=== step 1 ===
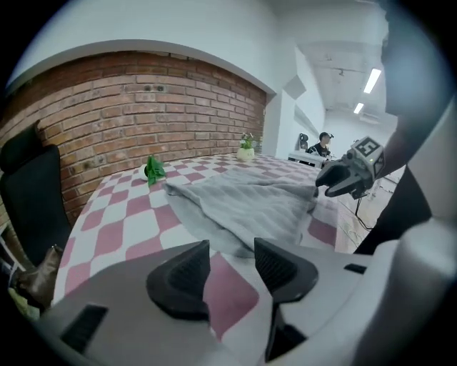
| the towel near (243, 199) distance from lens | 26.1 cm |
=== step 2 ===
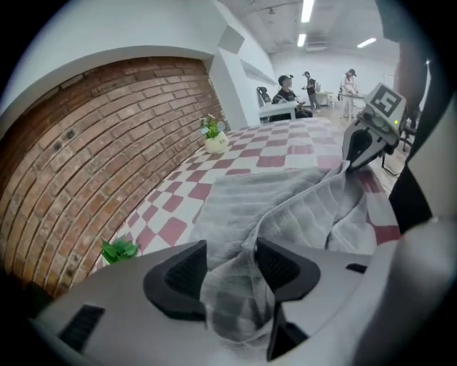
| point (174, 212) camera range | 28.9 cm |
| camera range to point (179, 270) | 6.0 cm |
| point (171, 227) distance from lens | 24.7 cm |
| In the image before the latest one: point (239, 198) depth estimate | 26.4 cm |
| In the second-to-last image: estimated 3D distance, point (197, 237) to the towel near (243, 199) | 13.8 cm |
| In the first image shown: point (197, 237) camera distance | 16.9 cm |
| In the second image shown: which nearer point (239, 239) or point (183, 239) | point (239, 239) |
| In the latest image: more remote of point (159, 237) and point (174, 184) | point (174, 184) |
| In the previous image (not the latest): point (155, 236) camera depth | 15.9 cm |
